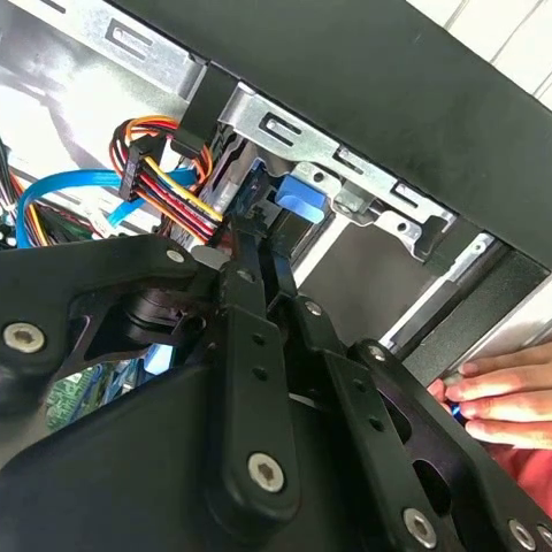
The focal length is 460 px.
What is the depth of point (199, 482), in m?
0.065
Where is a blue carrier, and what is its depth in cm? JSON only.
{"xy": [297, 207], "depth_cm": 15.2}
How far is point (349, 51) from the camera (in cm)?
11.6
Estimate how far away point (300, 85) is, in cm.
12.0
